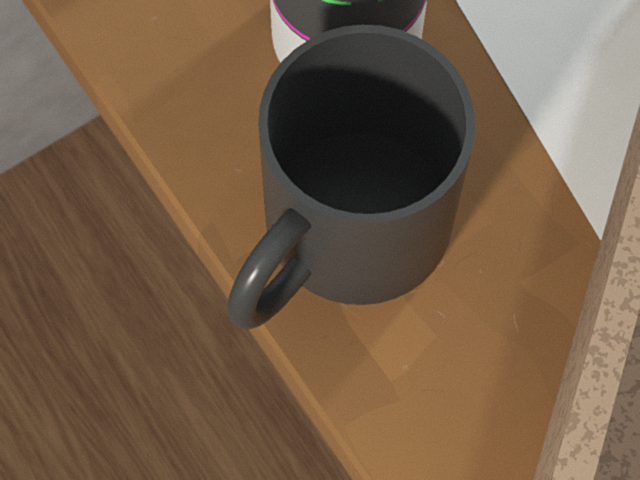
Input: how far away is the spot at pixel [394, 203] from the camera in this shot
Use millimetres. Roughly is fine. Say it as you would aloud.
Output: Five hundred ninety-five millimetres
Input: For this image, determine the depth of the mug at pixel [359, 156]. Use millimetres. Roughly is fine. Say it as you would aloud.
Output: Six hundred two millimetres
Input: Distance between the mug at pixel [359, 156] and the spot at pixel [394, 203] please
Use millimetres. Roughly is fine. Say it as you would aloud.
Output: Twenty-four millimetres
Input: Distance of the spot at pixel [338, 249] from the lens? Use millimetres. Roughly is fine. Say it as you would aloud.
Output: Five hundred thirty-one millimetres
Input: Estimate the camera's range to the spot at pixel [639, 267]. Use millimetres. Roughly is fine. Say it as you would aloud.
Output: Five hundred eleven millimetres
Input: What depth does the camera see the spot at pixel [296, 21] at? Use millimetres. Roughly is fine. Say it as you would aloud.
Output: Five hundred seventy millimetres
